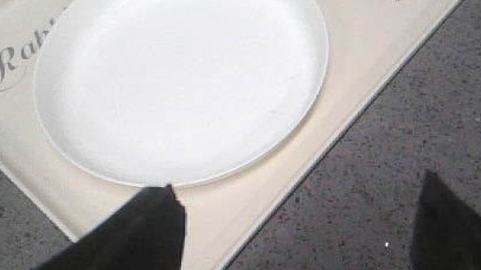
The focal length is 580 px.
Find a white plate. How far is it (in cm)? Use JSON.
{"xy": [183, 65], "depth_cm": 38.0}
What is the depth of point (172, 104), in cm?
36.3
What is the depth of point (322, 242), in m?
0.31
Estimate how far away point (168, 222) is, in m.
0.11
